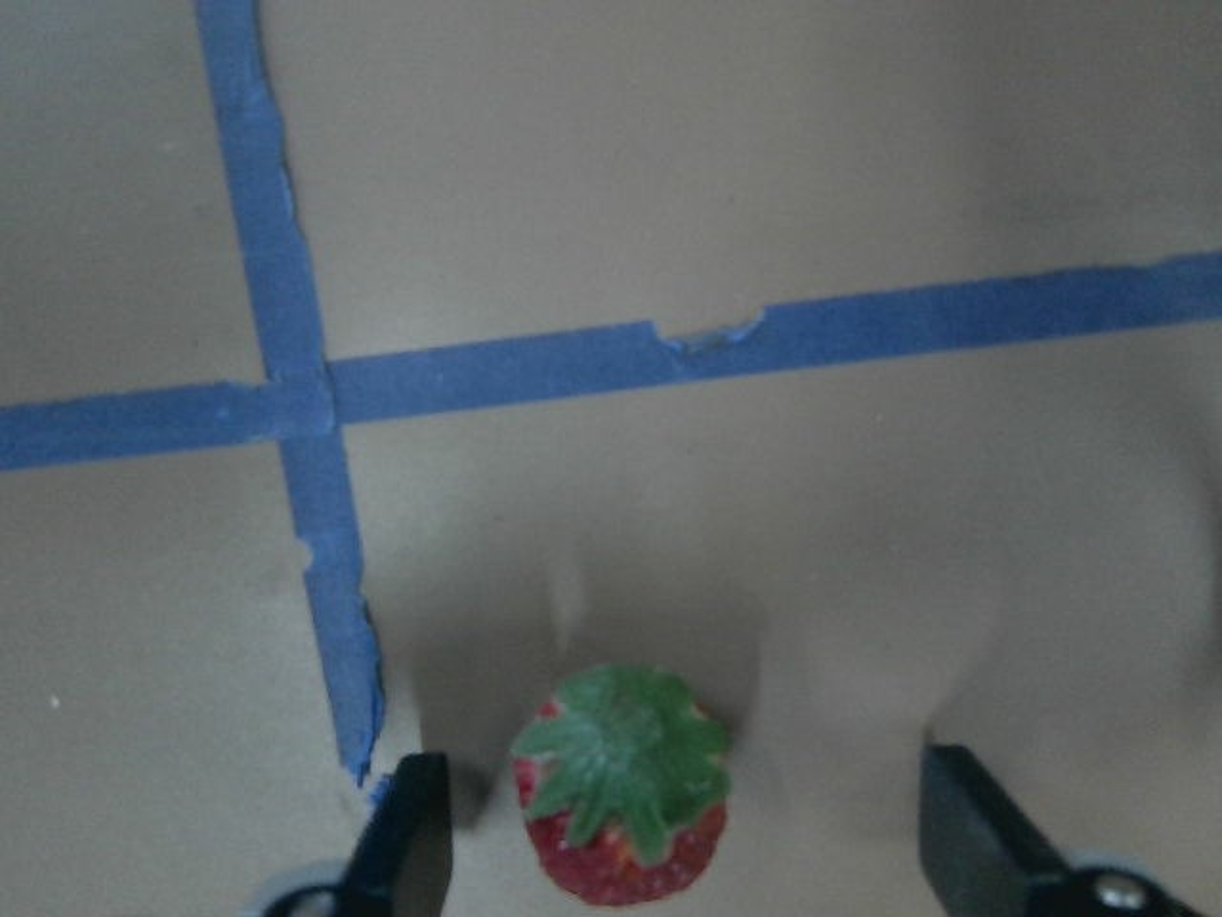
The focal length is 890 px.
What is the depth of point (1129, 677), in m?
0.145
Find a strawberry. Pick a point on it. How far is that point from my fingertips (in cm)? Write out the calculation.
Where the fingertips would meet: pixel (681, 780), depth ≈ 16.0 cm
Strawberry: pixel (621, 774), depth ≈ 11.8 cm
Ahead = object depth − fingertip depth = 11.8 − 16.0 = -4.2 cm
Right of the fingertips ≈ -1.1 cm
Down from the fingertips ≈ -1.6 cm
Straight-line distance = √(ahead² + right² + down²) = √((-4.2)² + (-1.1)² + (-1.6)²) = 4.6 cm
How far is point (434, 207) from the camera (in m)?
0.131
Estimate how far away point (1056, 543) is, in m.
0.141
